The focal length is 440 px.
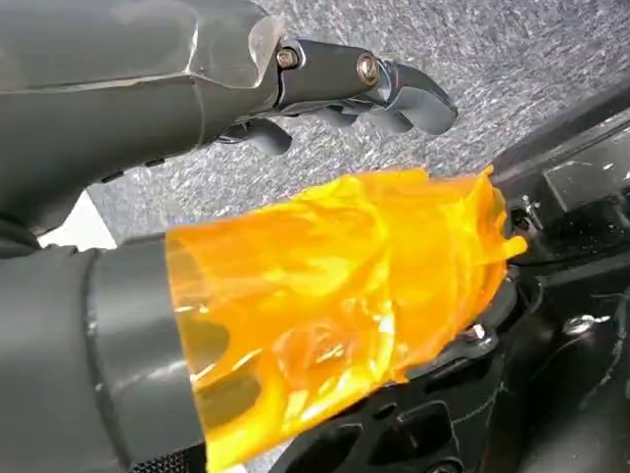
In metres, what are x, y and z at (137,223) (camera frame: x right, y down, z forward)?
(-0.469, -0.035, 1.190)

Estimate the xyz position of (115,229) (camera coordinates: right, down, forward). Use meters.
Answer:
(-0.551, -0.020, 1.248)

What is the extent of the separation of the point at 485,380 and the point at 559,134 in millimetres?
103

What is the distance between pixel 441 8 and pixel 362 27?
13.3 centimetres

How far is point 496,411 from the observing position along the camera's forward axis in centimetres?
8.3

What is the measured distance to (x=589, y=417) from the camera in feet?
0.280

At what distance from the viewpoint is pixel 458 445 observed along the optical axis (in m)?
0.078

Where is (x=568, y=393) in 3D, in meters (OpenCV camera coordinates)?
(0.056, 0.035, 0.092)

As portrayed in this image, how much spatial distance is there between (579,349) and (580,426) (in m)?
0.025

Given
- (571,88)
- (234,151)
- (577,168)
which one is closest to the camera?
(577,168)

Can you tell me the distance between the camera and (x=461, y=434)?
8.0 centimetres

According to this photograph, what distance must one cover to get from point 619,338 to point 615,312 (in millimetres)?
13

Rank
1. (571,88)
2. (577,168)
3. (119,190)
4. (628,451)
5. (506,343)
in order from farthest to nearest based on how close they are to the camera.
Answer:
1. (119,190)
2. (571,88)
3. (577,168)
4. (506,343)
5. (628,451)

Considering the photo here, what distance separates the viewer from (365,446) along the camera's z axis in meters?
0.097

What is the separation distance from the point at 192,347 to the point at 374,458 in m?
0.053

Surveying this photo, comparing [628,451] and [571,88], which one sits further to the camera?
[571,88]

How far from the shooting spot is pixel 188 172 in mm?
1032

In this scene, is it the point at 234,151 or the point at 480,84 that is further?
the point at 234,151

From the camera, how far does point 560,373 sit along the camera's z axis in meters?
0.101

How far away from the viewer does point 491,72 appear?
0.638m

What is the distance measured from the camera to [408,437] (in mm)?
97

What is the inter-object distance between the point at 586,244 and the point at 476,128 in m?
0.575

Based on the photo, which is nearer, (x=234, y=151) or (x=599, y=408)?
(x=599, y=408)
